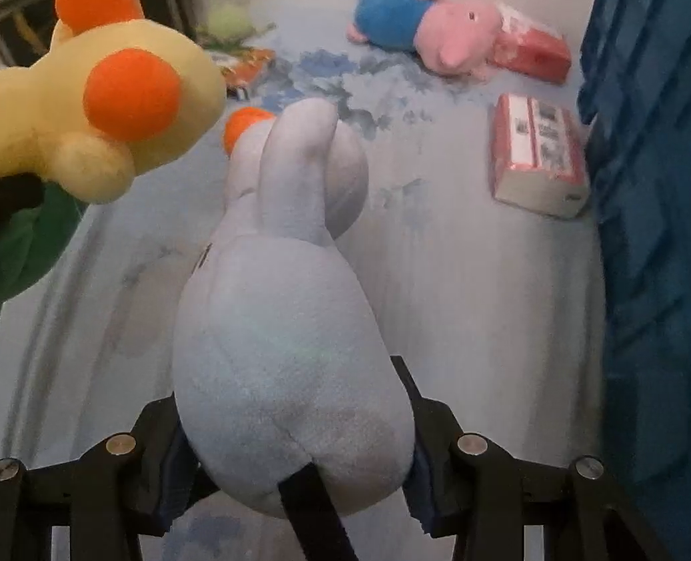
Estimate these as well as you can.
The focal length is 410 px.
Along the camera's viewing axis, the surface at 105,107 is 10.7 cm out.
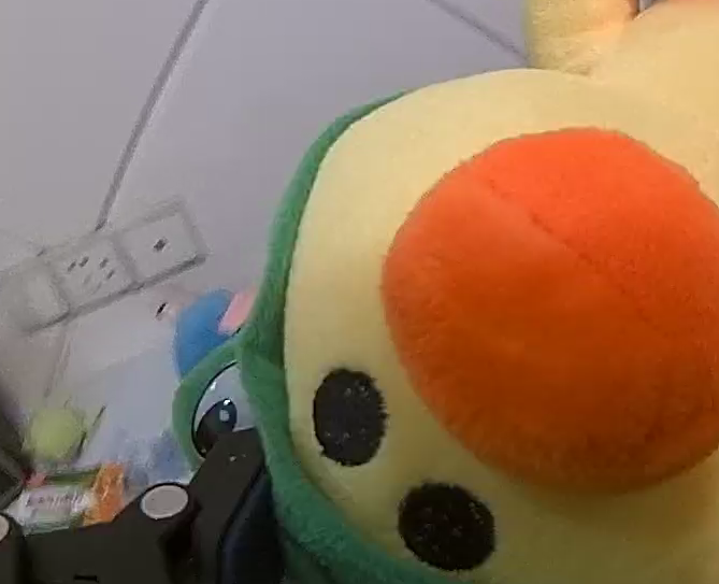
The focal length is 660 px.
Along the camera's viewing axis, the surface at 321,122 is 68.3 cm out.
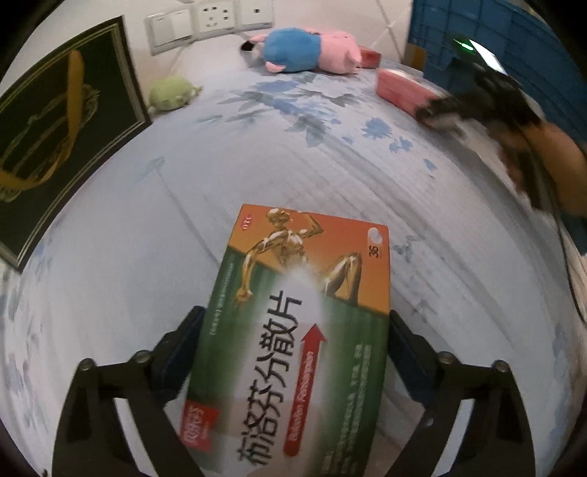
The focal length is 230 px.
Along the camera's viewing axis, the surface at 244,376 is 7.9 cm out.
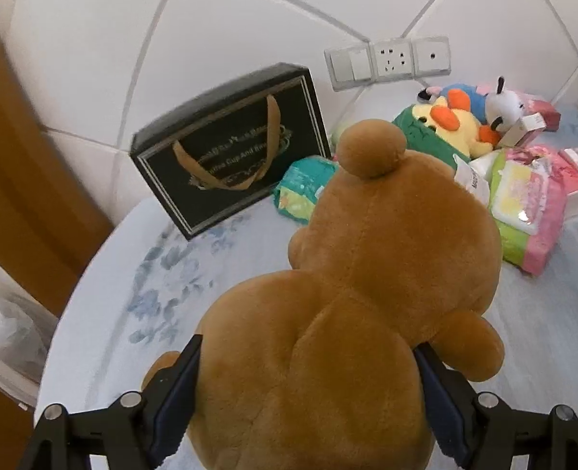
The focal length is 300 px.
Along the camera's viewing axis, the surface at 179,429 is 7.1 cm out.
